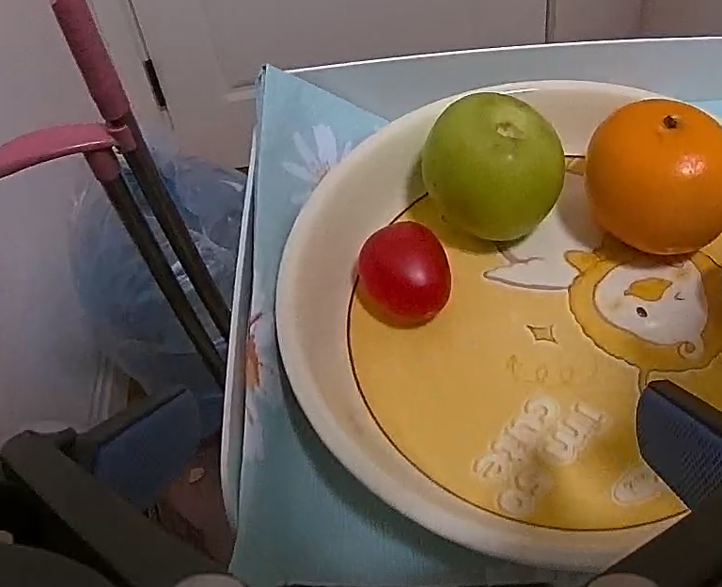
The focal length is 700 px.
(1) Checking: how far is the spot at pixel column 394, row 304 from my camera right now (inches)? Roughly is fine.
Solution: 9 in
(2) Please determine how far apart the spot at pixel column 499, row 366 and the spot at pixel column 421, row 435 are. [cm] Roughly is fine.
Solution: 4 cm
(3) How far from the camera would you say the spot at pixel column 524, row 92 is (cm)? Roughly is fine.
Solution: 28 cm
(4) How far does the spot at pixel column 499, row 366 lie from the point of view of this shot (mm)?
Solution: 233 mm
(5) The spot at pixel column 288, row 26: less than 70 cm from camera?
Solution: No
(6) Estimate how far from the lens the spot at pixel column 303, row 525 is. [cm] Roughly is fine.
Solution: 20 cm
